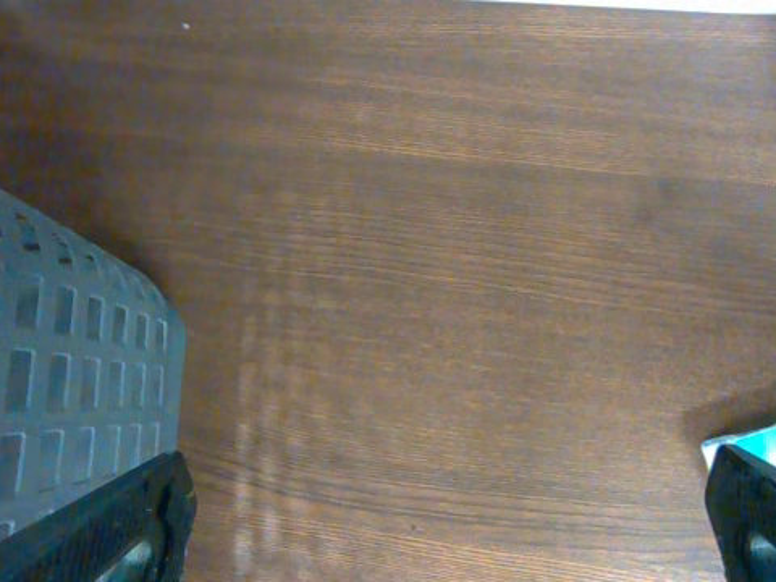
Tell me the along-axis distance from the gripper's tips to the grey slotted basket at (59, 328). Approx. 15.3cm.
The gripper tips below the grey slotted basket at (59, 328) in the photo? Yes.
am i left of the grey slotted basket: No.
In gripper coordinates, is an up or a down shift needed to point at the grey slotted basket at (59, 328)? Down.
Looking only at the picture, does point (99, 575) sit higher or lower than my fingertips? Lower.
